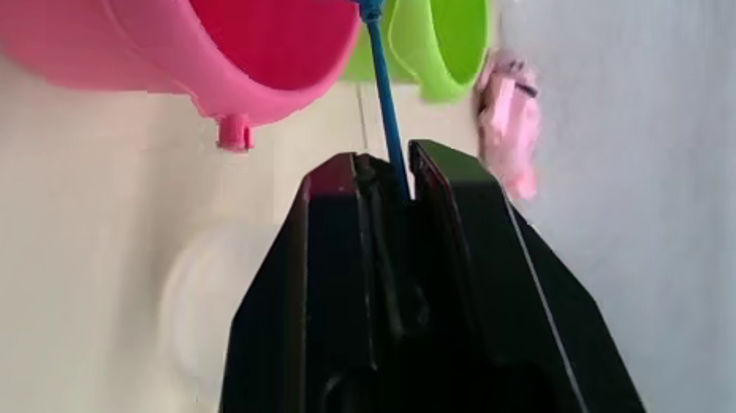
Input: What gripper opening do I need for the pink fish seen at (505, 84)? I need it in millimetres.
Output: 76 mm
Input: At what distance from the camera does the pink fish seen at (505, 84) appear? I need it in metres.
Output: 0.699 m
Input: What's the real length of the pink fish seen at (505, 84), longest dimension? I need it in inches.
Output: 6.8 in
